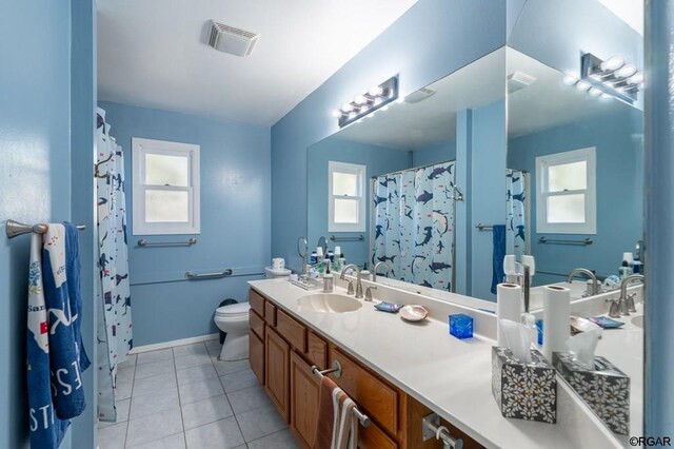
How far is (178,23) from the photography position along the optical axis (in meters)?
1.76

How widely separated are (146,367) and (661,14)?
3.42 metres

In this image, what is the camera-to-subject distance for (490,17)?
1250 mm

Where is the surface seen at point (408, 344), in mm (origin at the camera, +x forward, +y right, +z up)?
(1184, 278, -468)

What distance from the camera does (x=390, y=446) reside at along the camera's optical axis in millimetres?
943

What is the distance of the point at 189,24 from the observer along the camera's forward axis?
5.83 ft

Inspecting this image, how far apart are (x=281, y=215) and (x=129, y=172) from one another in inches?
58.8

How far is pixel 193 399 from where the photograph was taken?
7.00 feet

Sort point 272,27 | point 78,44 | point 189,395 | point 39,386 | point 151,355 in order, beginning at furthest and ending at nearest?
1. point 151,355
2. point 189,395
3. point 272,27
4. point 78,44
5. point 39,386

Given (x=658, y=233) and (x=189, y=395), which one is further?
(x=189, y=395)

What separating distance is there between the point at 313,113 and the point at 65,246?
2.11m

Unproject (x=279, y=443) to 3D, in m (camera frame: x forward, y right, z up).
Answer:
(1.73, -0.33, -1.25)

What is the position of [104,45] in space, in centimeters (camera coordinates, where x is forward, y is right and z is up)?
(195, -150, 115)

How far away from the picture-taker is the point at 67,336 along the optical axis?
2.83 feet

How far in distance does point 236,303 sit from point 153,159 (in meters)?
1.69

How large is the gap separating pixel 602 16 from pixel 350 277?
180 centimetres

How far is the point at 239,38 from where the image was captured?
188 cm

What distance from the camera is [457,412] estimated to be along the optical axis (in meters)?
0.76

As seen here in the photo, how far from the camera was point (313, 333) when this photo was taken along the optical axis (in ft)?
4.71

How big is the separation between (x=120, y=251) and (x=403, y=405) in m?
2.56

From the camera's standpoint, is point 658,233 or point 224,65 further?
point 224,65

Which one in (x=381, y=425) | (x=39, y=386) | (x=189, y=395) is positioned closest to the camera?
(x=39, y=386)

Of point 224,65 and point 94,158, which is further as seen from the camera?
point 224,65
